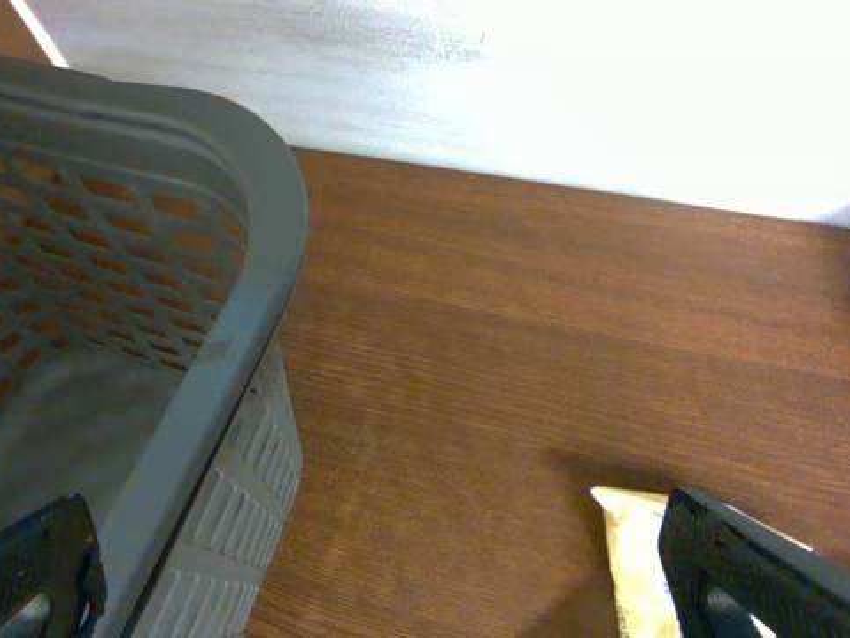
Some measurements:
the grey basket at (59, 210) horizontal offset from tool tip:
left: 16.4 cm
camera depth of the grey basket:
29.1 cm
